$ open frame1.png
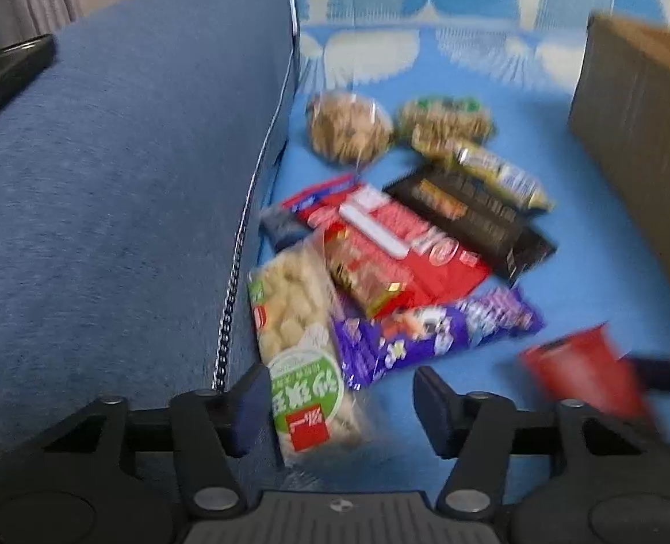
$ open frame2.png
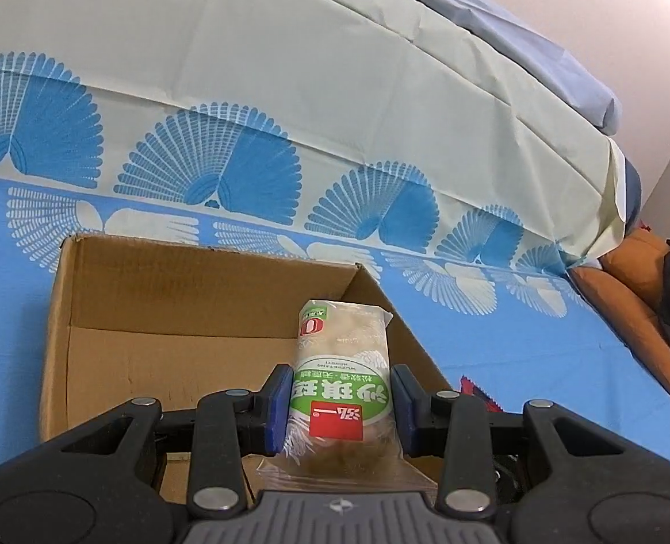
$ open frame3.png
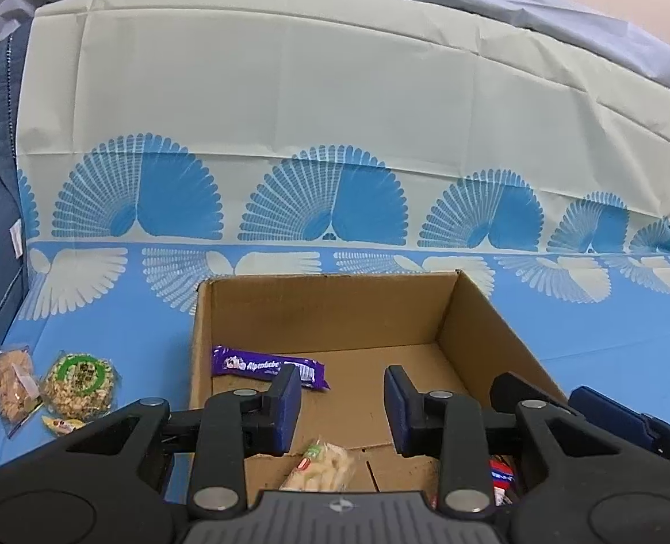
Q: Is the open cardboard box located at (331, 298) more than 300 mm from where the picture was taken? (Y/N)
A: Y
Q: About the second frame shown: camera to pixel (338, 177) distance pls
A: 678 mm
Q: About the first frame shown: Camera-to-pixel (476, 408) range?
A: 94 mm
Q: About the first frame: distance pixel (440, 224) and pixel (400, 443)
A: 146 mm
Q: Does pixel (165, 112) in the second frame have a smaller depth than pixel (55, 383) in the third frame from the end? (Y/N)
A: N
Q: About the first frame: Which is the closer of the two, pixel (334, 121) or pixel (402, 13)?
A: pixel (334, 121)
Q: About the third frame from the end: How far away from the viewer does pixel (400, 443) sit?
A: 184 mm
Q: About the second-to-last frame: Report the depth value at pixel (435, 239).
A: 844 mm
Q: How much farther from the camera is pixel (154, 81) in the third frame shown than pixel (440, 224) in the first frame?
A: 266 mm
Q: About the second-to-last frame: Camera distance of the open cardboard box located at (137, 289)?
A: 340 mm
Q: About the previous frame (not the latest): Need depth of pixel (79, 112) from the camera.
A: 445 mm
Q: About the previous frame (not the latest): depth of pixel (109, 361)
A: 328 mm
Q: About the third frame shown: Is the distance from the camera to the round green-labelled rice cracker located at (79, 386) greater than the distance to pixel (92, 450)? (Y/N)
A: Y
